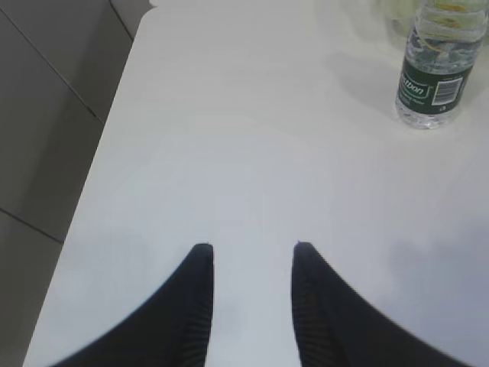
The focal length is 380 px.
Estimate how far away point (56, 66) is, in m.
1.02
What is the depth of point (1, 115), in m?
0.82
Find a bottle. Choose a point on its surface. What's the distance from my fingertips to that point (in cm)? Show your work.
Where the fingertips would meet: at (251, 270), depth: about 12.0 cm
Bottle: at (445, 38), depth: about 30.4 cm
Forward = object depth - fingertip depth = 30.4 - 12.0 = 18.4 cm
Right of the fingertips: about 15.9 cm
Down from the fingertips: about -13.8 cm
Distance = sqrt(forward^2 + right^2 + down^2) = sqrt(18.4^2 + 15.9^2 + (-13.8)^2) = 28.0 cm
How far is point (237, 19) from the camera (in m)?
0.56
